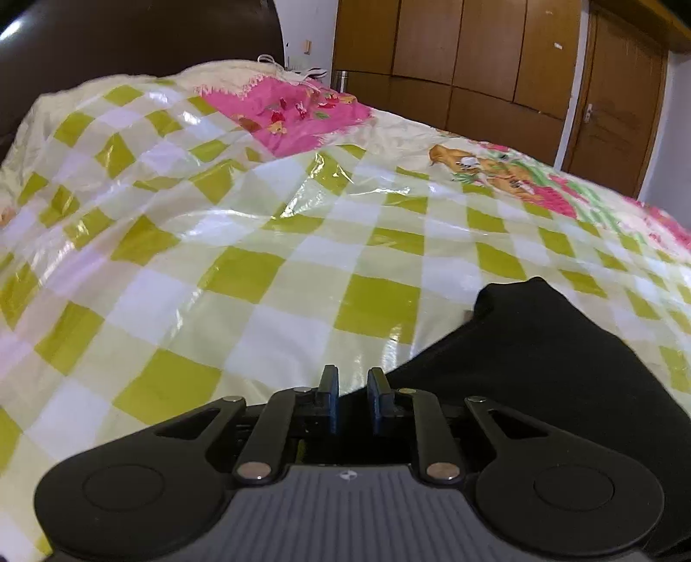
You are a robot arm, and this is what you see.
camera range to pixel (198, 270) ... 23.8 cm.
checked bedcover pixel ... (258, 268)
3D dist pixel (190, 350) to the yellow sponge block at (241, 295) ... Yellow sponge block not found.
